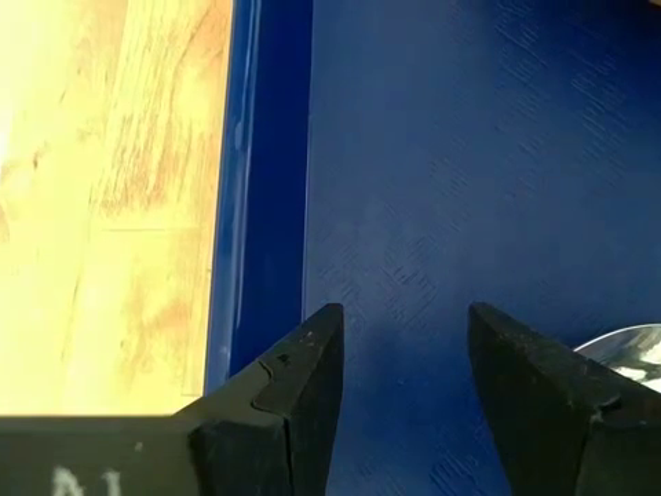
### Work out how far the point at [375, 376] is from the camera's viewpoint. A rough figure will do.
5 in

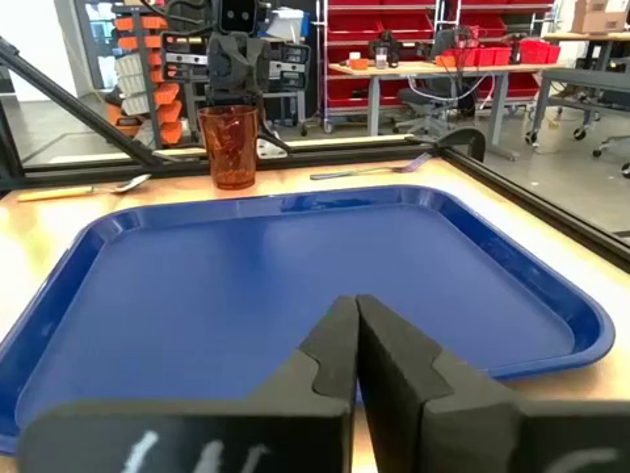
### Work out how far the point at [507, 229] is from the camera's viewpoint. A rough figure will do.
20 in

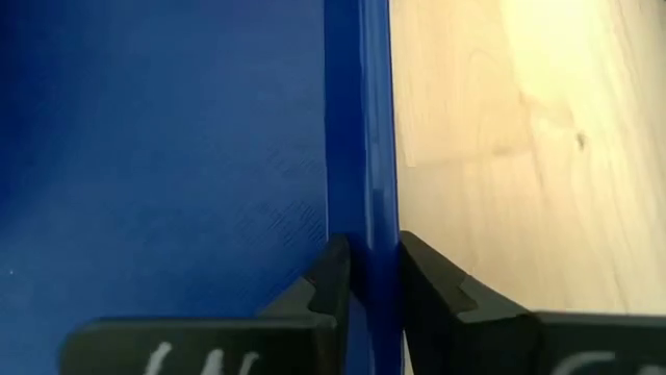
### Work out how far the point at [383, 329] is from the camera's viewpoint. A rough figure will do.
3 in

